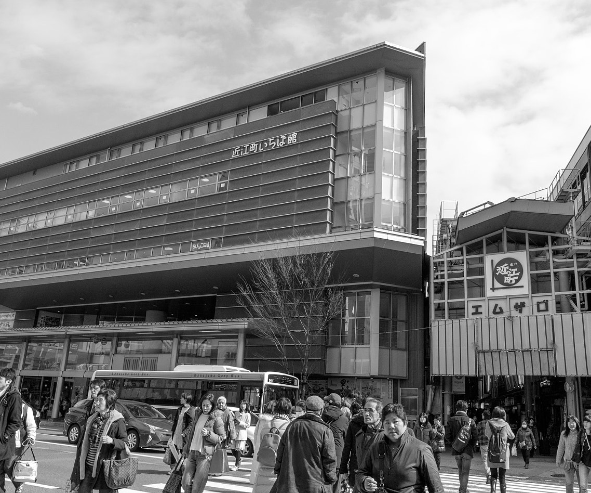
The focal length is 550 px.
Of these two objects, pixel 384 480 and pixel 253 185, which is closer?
pixel 384 480

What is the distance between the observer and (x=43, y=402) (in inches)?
1566

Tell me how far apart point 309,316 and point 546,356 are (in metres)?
11.4

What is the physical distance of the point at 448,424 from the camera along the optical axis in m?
12.0

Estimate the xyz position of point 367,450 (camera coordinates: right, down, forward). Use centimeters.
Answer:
(62, 175, 468)

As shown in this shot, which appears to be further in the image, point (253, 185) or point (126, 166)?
point (126, 166)

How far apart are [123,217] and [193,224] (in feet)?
25.9

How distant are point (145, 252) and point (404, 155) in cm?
1947

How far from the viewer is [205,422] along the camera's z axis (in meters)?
8.43

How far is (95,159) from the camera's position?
1919 inches

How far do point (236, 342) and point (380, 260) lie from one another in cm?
988

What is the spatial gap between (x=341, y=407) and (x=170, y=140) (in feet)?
127

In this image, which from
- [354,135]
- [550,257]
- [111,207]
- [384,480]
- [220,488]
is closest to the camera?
[384,480]

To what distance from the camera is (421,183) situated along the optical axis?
3394cm

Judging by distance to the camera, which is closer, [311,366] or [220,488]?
[220,488]

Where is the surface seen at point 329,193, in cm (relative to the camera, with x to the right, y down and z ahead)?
(197, -310, 3258)

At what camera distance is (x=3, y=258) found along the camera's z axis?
50.0 metres

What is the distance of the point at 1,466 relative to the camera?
643cm

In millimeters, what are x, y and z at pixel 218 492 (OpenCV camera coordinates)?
(-1531, 4906, 10643)

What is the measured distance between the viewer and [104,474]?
5968 millimetres

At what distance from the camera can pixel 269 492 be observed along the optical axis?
6643mm

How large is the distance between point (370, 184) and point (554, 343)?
12894 mm

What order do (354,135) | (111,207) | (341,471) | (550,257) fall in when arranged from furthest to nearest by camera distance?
(111,207)
(354,135)
(550,257)
(341,471)
